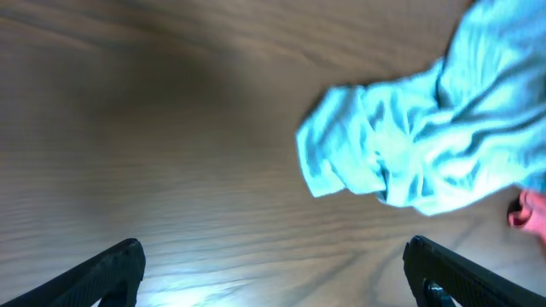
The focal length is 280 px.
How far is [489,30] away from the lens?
1.204ft

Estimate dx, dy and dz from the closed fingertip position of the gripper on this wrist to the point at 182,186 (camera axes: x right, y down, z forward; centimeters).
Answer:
(-6.7, -1.0, 10.6)

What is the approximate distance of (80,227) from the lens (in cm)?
17.4

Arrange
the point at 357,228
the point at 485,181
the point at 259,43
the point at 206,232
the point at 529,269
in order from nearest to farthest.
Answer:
the point at 206,232
the point at 259,43
the point at 357,228
the point at 485,181
the point at 529,269

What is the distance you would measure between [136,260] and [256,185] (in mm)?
138

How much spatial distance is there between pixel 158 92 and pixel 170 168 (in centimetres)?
5.6

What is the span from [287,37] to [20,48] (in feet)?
0.630

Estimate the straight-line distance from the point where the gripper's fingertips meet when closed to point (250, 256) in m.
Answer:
0.132

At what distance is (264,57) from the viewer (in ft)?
0.785

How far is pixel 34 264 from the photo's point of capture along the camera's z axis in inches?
6.41

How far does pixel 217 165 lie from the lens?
21.4 cm

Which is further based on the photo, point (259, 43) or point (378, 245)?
point (378, 245)

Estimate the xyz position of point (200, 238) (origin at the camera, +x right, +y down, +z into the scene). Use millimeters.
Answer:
(-55, 62, 203)

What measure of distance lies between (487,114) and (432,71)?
88 millimetres

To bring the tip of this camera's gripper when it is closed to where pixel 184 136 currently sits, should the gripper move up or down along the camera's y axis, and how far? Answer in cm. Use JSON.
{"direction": "up", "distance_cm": 4.6}

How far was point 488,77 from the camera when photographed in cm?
35.2

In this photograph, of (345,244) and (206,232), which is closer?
(206,232)

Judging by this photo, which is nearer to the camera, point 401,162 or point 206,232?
point 206,232

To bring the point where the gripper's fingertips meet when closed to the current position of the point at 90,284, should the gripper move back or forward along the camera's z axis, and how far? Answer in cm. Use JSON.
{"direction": "back", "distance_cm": 2.7}

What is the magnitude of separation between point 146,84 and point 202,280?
147 millimetres

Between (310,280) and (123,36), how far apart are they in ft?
0.785

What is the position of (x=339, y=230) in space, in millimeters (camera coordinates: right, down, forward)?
(58, 70, 253)

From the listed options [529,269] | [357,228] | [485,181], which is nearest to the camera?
[357,228]

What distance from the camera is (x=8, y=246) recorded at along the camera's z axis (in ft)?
0.522

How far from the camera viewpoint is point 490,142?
331 mm

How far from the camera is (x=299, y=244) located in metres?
0.235

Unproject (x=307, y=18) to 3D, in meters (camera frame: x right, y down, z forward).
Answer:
(0.031, -0.129, 0.262)
